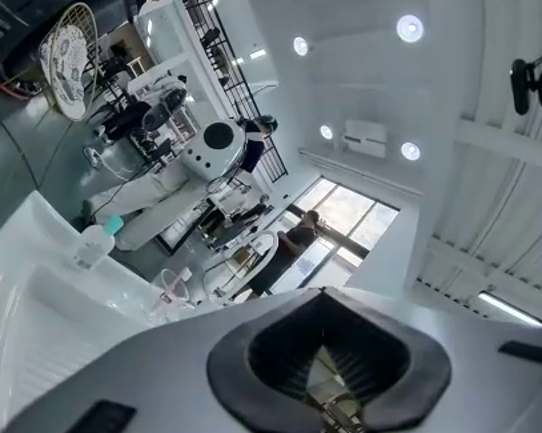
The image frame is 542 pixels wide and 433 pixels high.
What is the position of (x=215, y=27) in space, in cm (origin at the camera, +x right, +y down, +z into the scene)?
(-193.0, -525.3, 441.3)

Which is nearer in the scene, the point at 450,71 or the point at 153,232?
the point at 450,71

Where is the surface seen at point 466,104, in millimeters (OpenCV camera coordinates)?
(1493, -874, 946)

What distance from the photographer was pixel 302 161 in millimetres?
8225

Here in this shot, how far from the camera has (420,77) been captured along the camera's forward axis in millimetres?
2981

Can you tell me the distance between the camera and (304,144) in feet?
25.79

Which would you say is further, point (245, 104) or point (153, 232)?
point (245, 104)

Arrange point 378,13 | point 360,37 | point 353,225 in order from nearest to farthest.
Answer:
point 378,13 < point 360,37 < point 353,225

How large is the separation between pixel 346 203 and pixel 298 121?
3706mm

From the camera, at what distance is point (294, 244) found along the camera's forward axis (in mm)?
2487

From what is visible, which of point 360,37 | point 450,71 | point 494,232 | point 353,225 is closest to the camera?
point 450,71

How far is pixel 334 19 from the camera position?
361.4cm

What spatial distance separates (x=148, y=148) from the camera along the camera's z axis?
469.3 centimetres

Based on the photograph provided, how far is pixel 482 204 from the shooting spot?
136.8 cm

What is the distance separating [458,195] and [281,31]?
6.76 meters

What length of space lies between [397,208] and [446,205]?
3.58 meters

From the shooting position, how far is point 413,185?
4646 millimetres

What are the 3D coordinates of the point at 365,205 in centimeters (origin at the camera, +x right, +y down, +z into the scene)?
(295.3, -30.5, 583.4)

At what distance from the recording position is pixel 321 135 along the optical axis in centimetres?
706.2

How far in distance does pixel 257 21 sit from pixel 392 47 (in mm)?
4418

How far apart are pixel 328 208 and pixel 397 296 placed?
3.52 meters

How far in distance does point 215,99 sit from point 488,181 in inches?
238.63
